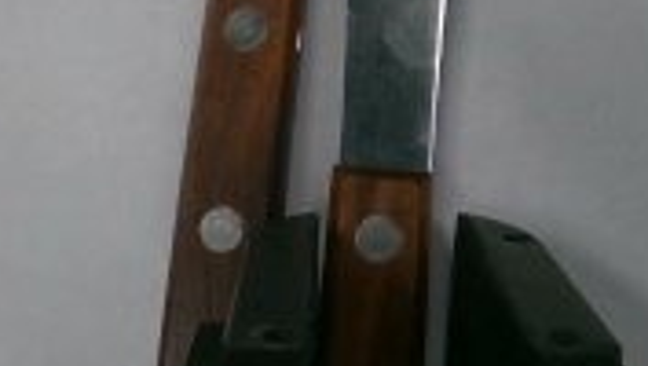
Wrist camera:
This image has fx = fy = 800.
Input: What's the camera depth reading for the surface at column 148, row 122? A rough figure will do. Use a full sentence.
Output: The range from the camera to the surface at column 148, row 122 is 114 mm.
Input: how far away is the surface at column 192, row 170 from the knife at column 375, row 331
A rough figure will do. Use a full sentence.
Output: The real-world distance between the knife at column 375, row 331 and the surface at column 192, row 170 is approximately 34 mm.
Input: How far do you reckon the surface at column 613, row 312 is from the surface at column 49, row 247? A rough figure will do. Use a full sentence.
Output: A straight line from the surface at column 613, row 312 to the surface at column 49, row 247 would be 79 mm long.
